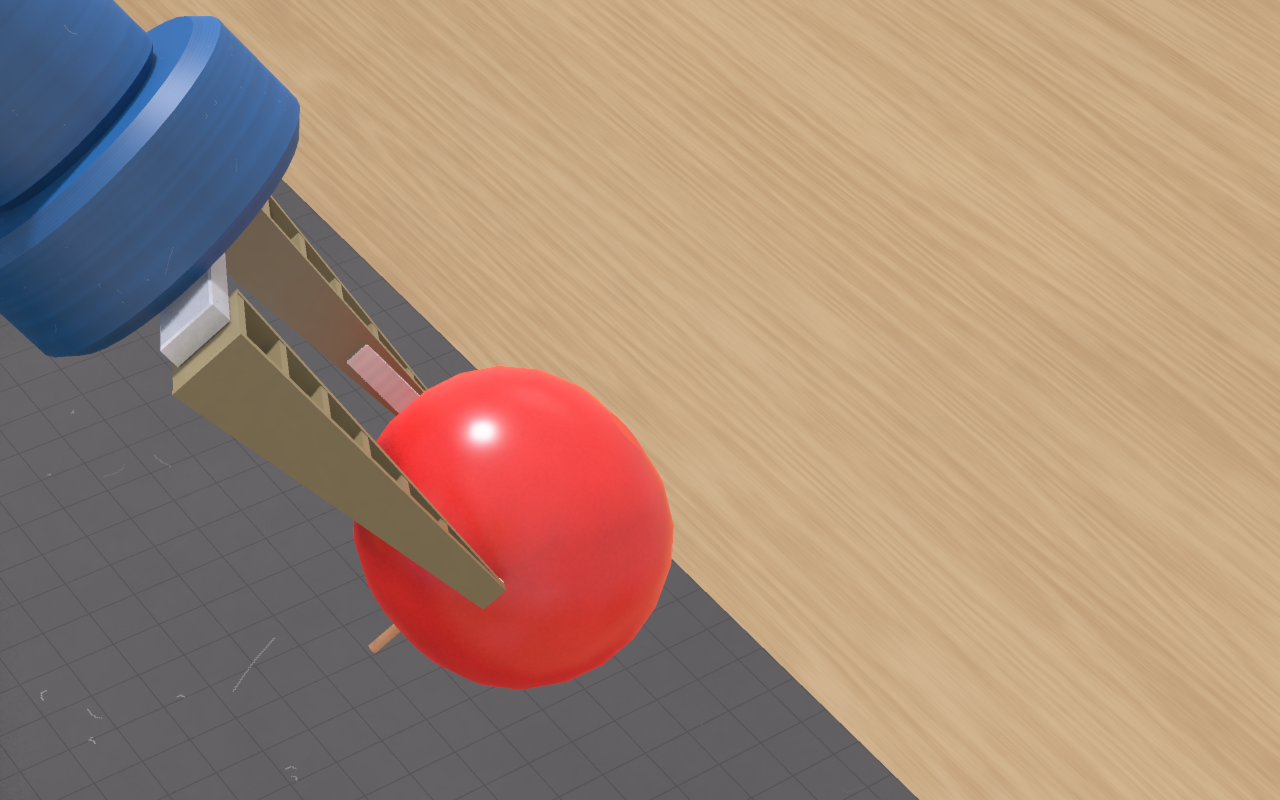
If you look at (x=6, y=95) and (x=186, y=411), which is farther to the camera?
(x=186, y=411)

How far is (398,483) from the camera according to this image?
0.602 m

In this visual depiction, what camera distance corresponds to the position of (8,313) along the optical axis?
0.604m

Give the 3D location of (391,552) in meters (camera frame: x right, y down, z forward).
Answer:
(-0.056, 0.035, 0.639)

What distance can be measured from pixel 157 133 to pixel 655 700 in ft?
1.141

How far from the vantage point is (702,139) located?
8.938 feet

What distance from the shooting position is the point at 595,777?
851 millimetres

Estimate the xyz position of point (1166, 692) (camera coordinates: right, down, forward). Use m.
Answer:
(0.409, 0.227, 2.190)

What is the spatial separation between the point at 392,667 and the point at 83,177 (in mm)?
331

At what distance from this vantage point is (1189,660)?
2218 millimetres

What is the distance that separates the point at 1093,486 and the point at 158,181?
73.06 inches

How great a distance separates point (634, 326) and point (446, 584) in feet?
6.134

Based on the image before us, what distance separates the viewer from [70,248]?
1.910 feet

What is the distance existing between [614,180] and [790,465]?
0.424 metres

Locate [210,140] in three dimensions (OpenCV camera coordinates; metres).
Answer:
(-0.089, -0.054, 0.587)

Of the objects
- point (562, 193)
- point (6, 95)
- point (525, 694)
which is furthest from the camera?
point (562, 193)

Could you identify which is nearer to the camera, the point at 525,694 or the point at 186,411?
the point at 525,694

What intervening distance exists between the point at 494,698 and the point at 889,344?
1653 mm

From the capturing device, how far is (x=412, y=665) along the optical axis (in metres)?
0.883

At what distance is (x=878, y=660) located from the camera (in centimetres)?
219.8

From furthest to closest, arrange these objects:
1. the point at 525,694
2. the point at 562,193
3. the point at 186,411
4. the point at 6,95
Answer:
the point at 562,193, the point at 186,411, the point at 525,694, the point at 6,95

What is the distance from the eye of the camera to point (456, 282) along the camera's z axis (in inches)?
99.69
